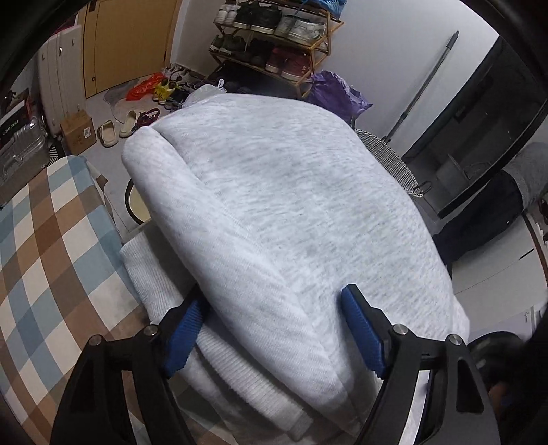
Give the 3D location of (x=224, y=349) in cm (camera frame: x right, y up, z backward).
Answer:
(-2.4, -5.3, -8.4)

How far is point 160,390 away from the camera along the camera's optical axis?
0.141ft

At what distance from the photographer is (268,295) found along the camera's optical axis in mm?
79

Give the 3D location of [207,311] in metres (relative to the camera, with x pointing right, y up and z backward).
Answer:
(-0.033, -0.038, -0.094)

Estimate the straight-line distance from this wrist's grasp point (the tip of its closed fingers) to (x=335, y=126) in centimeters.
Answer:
14.5

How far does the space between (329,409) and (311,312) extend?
51 mm

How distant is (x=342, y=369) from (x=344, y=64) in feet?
3.738

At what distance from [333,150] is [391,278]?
0.101m

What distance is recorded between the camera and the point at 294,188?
12.0 centimetres

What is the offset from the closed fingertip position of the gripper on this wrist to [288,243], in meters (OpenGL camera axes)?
(0.007, 0.030, 0.026)

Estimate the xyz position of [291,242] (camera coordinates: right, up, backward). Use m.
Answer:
(0.008, -0.004, -0.106)

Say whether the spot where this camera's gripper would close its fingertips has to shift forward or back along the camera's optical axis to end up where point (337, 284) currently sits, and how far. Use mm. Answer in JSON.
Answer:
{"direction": "back", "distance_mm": 25}

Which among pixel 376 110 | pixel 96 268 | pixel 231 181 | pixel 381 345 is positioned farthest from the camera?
pixel 376 110

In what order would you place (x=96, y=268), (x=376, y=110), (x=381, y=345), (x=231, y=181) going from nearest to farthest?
(x=381, y=345)
(x=231, y=181)
(x=96, y=268)
(x=376, y=110)

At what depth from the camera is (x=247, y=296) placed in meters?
0.078

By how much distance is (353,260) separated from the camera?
116 millimetres

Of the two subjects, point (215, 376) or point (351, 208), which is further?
point (351, 208)

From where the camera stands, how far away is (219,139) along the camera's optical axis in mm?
114

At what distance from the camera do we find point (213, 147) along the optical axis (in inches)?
4.34

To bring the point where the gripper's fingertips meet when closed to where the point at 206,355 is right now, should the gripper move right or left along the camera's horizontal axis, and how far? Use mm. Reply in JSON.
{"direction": "left", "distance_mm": 33}

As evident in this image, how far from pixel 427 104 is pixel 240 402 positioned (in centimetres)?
114.2

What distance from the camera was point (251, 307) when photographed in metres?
0.078

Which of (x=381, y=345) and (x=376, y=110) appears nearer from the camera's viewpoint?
(x=381, y=345)

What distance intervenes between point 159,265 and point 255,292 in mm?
59

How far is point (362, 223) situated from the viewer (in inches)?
5.07

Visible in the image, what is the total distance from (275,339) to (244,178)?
0.082 meters

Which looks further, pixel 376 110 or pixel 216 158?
pixel 376 110
